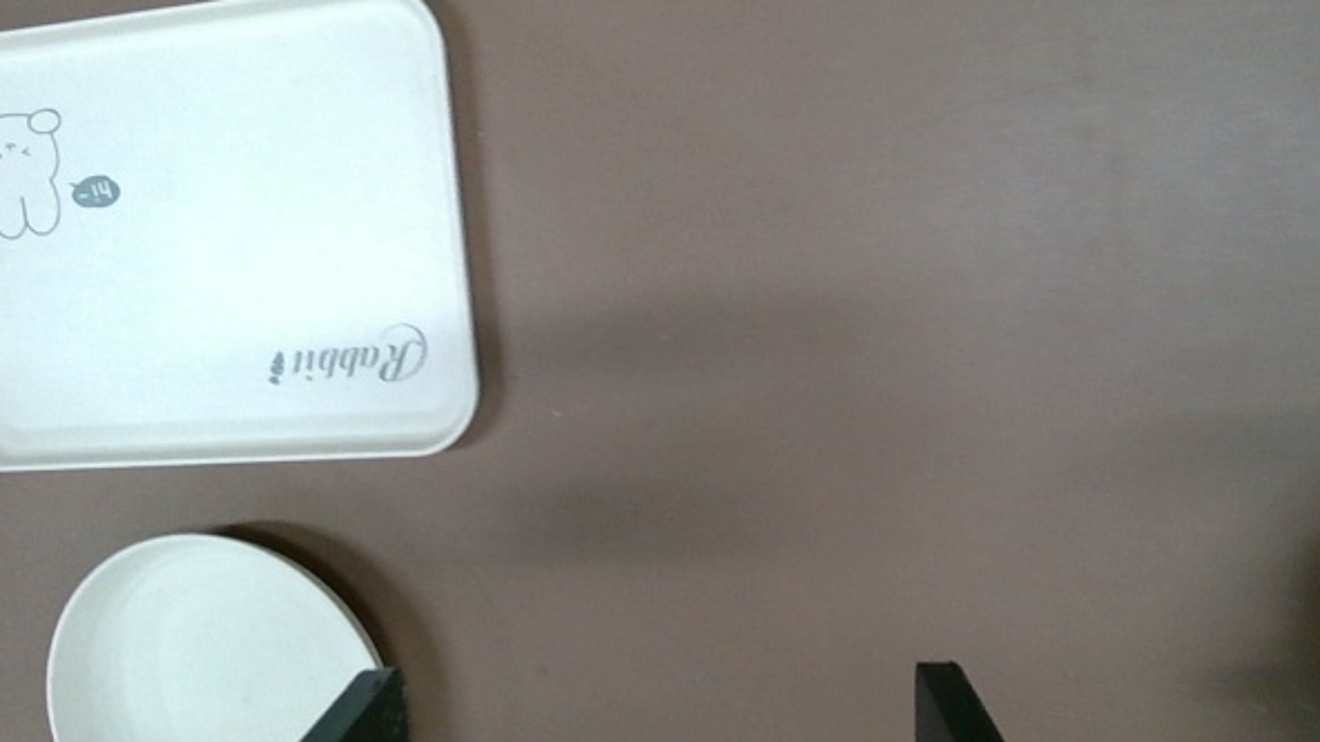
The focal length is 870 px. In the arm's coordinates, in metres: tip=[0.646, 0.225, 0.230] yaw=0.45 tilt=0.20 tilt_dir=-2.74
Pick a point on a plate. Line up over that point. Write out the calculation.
Plate: at (201, 651)
Going straight down, the gripper lands at: (792, 443)
Offset right in the image ≈ -0.318 m
Offset up in the image ≈ -0.121 m
Image right, in the arm's axes = (cos(yaw), sin(yaw)) = (cos(0.45), sin(0.45)) = (0.900, 0.435)
Image up, in the arm's axes = (-sin(yaw), cos(yaw)) = (-0.435, 0.900)
Move = offset right × image right + offset up × image up = -0.318 × (0.900, 0.435) + (-0.121) × (-0.435, 0.900) = (-0.234, -0.247) m
Goal = tip + move = (0.646, 0.225) + (-0.234, -0.247) = (0.412, -0.022) m
Length of the move = √((-0.234)² + (-0.247)²) = 0.340 m
Lined up to begin with (within 0.02 m)? 0.340 ≥ 0.02, so no
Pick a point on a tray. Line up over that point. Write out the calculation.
Tray: at (235, 252)
Going straight down, the gripper lands at: (792, 443)
Offset right in the image ≈ -0.273 m
Offset up in the image ≈ 0.091 m
Image right, in the arm's axes = (cos(yaw), sin(yaw)) = (cos(0.45), sin(0.45)) = (0.900, 0.435)
Image up, in the arm's axes = (-sin(yaw), cos(yaw)) = (-0.435, 0.900)
Move = offset right × image right + offset up × image up = -0.273 × (0.900, 0.435) + 0.091 × (-0.435, 0.900) = (-0.285, -0.037) m
Goal = tip + move = (0.646, 0.225) + (-0.285, -0.037) = (0.361, 0.188) m
Length of the move = √((-0.285)² + (-0.037)²) = 0.287 m
Lined up to begin with (within 0.02 m)? 0.287 ≥ 0.02, so no
